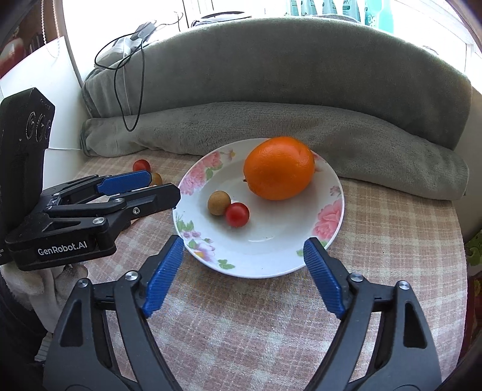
If a slot were just wide enough for the orange at column 278, row 168 to pass through, could the red cherry tomato at column 236, row 213 pass through it too? Return JSON.
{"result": "yes"}
If held right in front of the wrist camera, which would block more of the view, the small tan ball-shaped fruit at column 220, row 200 or the orange at column 278, row 168? Return JSON.
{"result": "the orange"}
